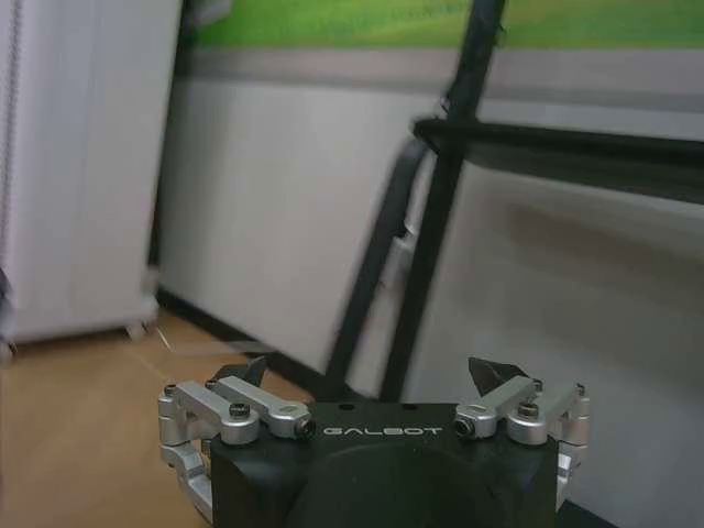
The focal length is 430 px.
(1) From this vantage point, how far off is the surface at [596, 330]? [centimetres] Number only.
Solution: 67.7
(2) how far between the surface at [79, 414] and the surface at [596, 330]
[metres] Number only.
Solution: 0.907
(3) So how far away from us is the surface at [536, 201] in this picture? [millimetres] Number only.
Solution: 723
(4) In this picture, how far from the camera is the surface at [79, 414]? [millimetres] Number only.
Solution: 782
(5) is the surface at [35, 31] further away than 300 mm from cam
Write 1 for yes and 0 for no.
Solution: 1
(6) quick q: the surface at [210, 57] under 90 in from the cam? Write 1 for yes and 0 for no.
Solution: 1
